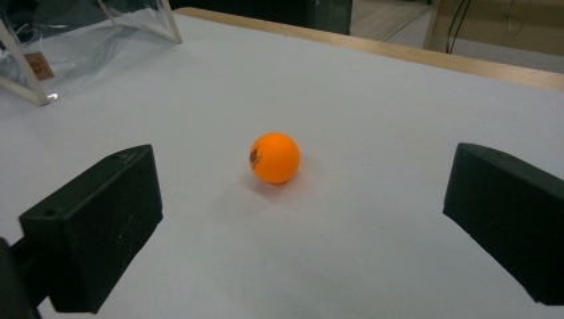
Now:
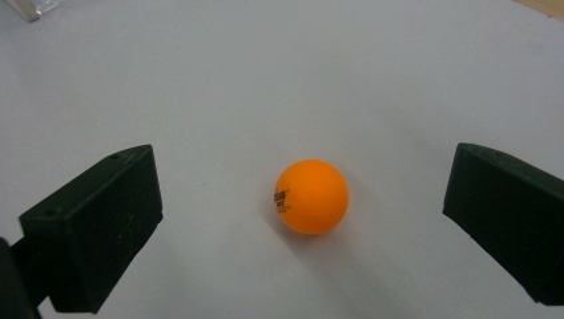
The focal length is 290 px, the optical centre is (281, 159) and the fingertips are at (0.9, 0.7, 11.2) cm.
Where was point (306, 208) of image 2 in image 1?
[272, 155]
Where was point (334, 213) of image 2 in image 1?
[291, 161]
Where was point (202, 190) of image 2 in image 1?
[195, 179]
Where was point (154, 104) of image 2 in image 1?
[150, 136]
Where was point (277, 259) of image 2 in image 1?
[256, 208]
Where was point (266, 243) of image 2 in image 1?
[247, 200]
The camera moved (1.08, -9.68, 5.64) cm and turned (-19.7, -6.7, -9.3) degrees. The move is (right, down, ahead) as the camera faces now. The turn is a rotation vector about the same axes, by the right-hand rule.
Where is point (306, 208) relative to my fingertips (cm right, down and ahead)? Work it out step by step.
Match in image 1: (272, 155)
Lens distortion: small
Without the rotation = (272, 155) rotated by (19.7, 6.7, 9.3) degrees = (316, 52)
Disparity in y = 52 - 208 = -156 px
Pixels from centre = 52 - 159 = -107 px
Depth = (focal length * move down - pixels from centre * move ahead) / disparity = (290 * (-9.68) - (-107) * 5.64) / (-156) = (-2807.2 - (-603.48)) / (-156) = -2203.72 / (-156) = 14.1 cm
Right of the camera = (x - centre x) * depth / focal length = (306 - 281) * 14.1 / 290 = 1.2 cm
Down from the camera = (y - centre y) * depth / focal length = (208 - 159) * 14.1 / 290 = 2.4 cm
From the fingertips = (right, down, depth) - fingertips = (1.2, 2.4, 14.1) - (0.9, 0.7, 11.2) = (0.3, 1.7, 2.9) cm
Between the fingers? no
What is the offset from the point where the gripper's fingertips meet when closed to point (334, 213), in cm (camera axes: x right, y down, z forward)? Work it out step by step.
Match in image 1: (291, 161)
Lens distortion: small
Without the rotation = (291, 161) rotated by (19.7, 6.7, 9.3) degrees = (335, 62)
Disparity in y = 62 - 213 = -151 px
Pixels from centre = 62 - 159 = -97 px
Depth = (focal length * move down - pixels from centre * move ahead) / disparity = (290 * (-9.68) - (-97) * 5.64) / (-151) = (-2807.2 - (-547.08)) / (-151) = -2260.12 / (-151) = 15.0 cm
Right of the camera = (x - centre x) * depth / focal length = (334 - 281) * 15.0 / 290 = 2.7 cm
Down from the camera = (y - centre y) * depth / focal length = (213 - 159) * 15.0 / 290 = 2.8 cm
From the fingertips = (right, down, depth) - fingertips = (2.7, 2.8, 15.0) - (0.9, 0.7, 11.2) = (1.8, 2.1, 3.8) cm
Between the fingers? no
